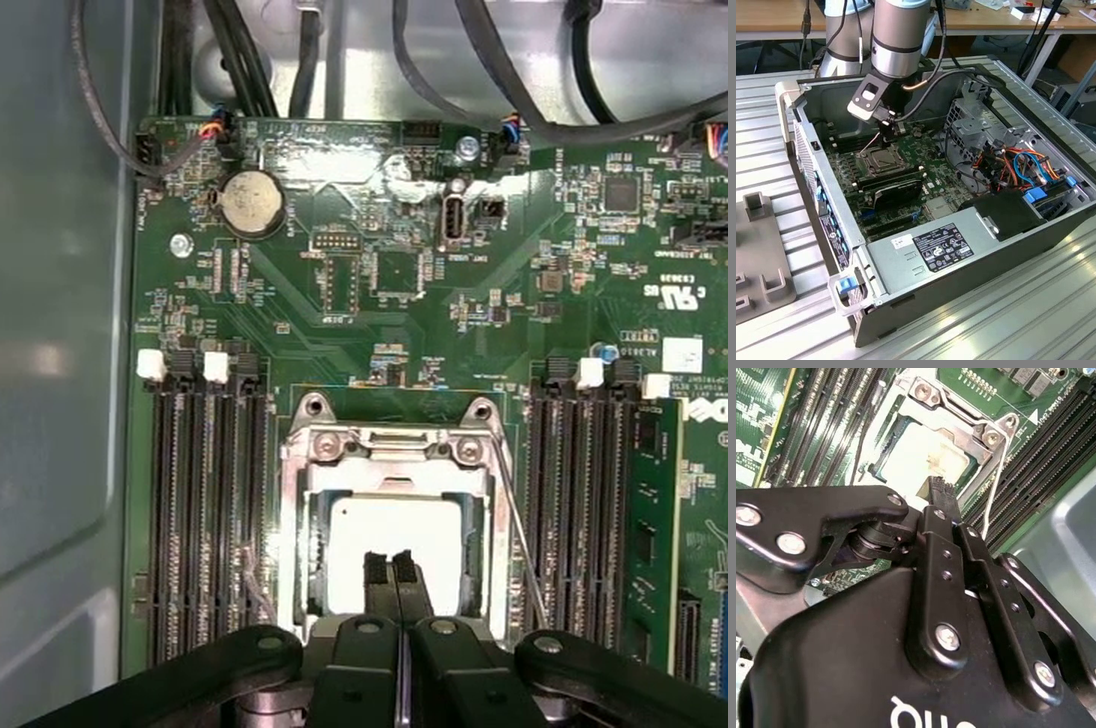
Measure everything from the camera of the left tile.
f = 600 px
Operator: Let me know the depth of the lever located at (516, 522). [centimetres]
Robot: 20.0 centimetres
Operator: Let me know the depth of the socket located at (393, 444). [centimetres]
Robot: 19.6 centimetres
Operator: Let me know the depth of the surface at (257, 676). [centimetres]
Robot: 10.0 centimetres
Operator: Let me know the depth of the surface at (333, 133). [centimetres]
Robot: 20.4 centimetres
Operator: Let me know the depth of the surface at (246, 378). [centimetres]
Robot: 18.7 centimetres
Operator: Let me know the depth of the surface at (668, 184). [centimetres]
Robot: 20.4 centimetres
